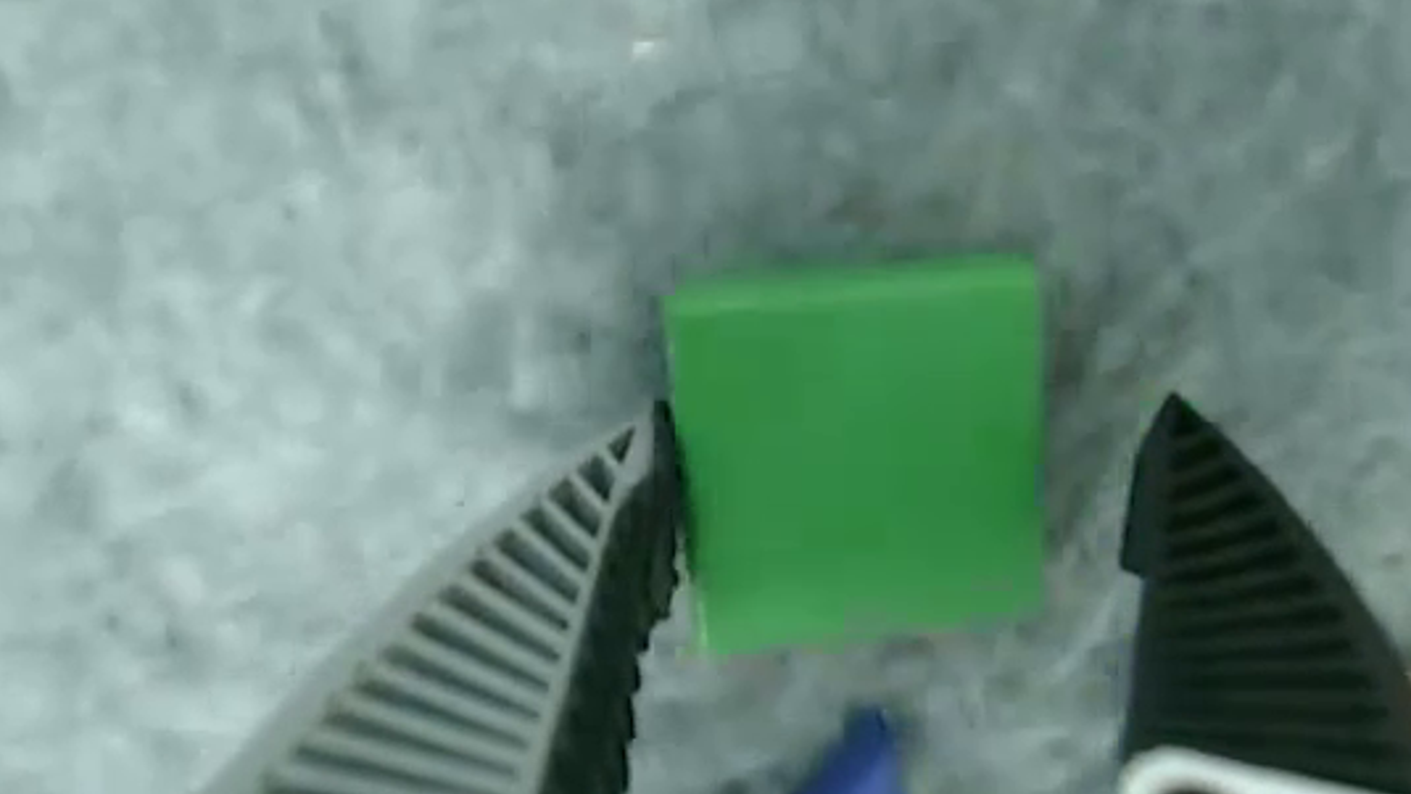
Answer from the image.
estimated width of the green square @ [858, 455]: 1.3 in
